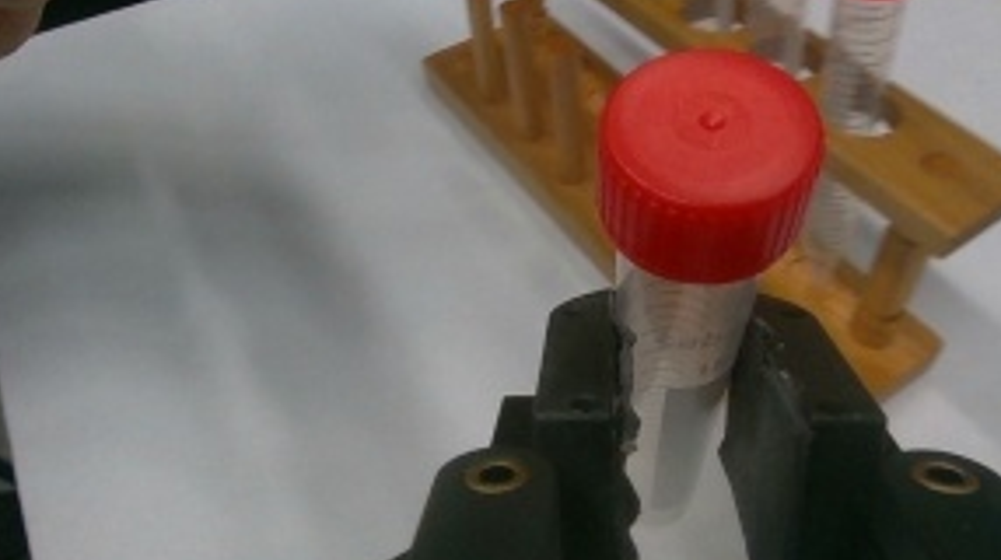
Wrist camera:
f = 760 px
The red cap at pixel (712, 127) has a width of 2 centimeters.
Relative to the camera, the red cap at pixel (712, 127) sits at a depth of 7 centimeters.
The photo places the light wooden test-tube rack at pixel (523, 82) at a depth of 28 centimeters.
The light wooden test-tube rack at pixel (523, 82) lies at a distance from the red cap at pixel (712, 127) of about 23 centimeters.
